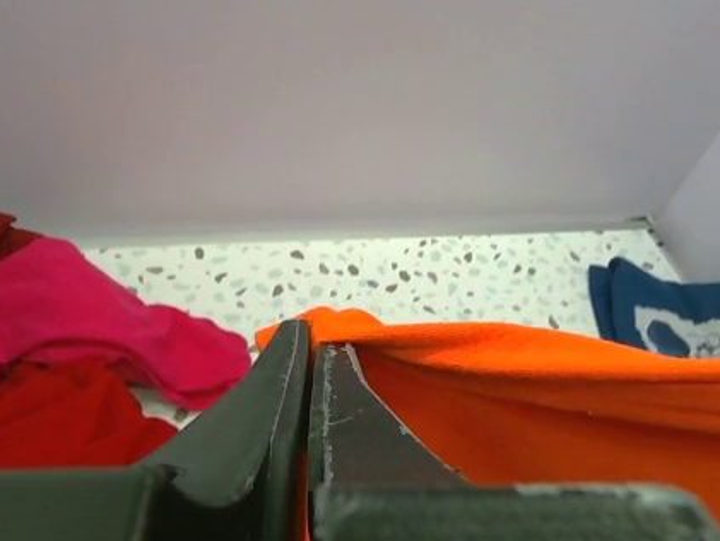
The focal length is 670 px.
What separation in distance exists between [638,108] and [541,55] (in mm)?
211

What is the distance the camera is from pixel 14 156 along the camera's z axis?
2.390ft

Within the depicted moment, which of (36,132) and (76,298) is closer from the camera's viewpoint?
(76,298)

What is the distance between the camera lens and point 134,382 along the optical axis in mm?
700

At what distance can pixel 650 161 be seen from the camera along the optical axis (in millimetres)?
1021

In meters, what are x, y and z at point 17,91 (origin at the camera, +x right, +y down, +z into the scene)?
(-0.354, -0.185, 0.670)

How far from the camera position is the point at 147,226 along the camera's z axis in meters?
0.85

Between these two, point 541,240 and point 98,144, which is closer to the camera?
point 98,144

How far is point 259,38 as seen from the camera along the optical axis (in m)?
0.69

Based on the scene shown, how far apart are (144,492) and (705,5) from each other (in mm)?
957

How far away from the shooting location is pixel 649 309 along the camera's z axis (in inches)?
36.66

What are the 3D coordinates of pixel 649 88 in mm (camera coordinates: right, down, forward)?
(395, -249, 895)

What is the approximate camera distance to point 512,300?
924 millimetres

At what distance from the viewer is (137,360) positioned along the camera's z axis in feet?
2.14

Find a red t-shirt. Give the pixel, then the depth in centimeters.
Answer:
(35, 425), 52.7 centimeters

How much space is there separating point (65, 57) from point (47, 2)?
2.40 inches

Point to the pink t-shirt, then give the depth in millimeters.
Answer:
[17,322], 631 millimeters

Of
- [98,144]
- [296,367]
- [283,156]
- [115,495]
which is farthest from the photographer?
[283,156]

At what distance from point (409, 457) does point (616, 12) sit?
837mm
